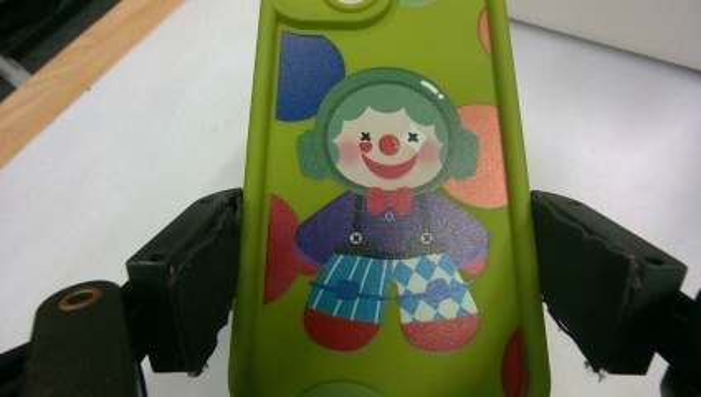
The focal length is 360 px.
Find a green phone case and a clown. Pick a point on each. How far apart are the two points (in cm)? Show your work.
Green phone case: at (387, 310), depth ≈ 8.1 cm
Clown: at (391, 235), depth ≈ 8.5 cm
Difference in the image plane ≈ 1.6 cm
Depth difference = 8.5 - 8.1 = 0.4 cm
Total distance = sqrt(difference in the image plane^2 + depth difference^2) = sqrt(1.6^2 + 0.4^2) = 1.6 cm
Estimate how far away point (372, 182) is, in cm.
8.8
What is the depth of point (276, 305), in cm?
8.2
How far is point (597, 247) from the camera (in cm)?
6.7
